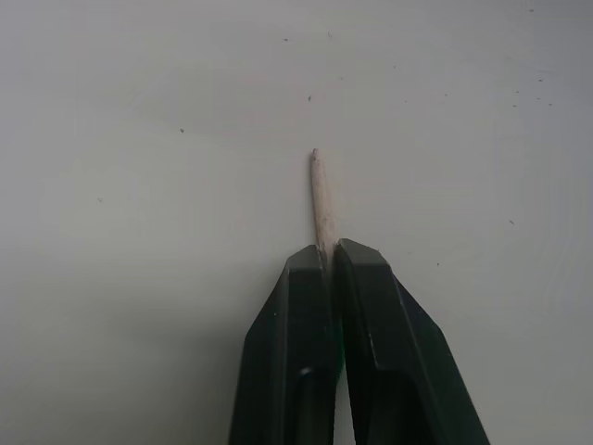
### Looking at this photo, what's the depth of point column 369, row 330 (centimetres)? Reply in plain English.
The depth of point column 369, row 330 is 6.2 centimetres.

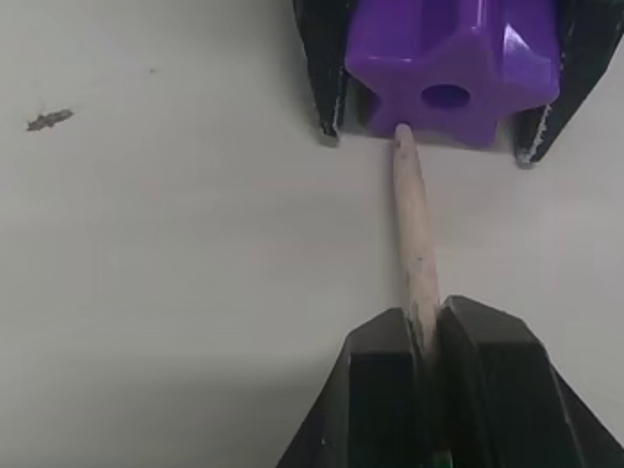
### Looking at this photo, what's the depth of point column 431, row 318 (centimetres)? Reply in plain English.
The depth of point column 431, row 318 is 9.6 centimetres.

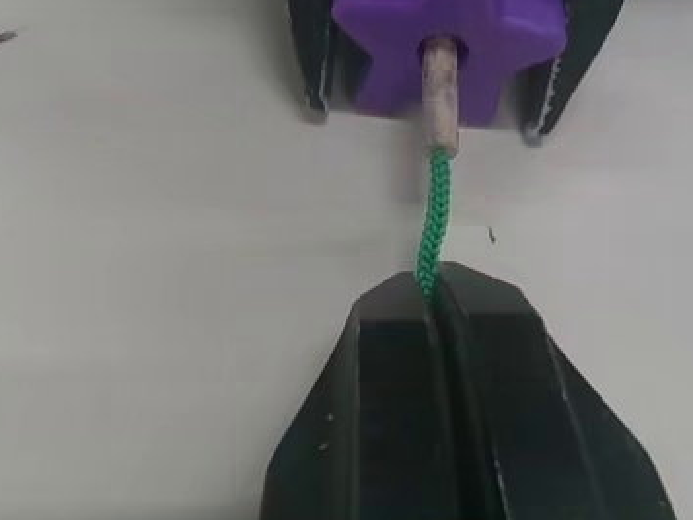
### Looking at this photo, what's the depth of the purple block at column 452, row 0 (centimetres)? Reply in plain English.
The depth of the purple block at column 452, row 0 is 9.4 centimetres.

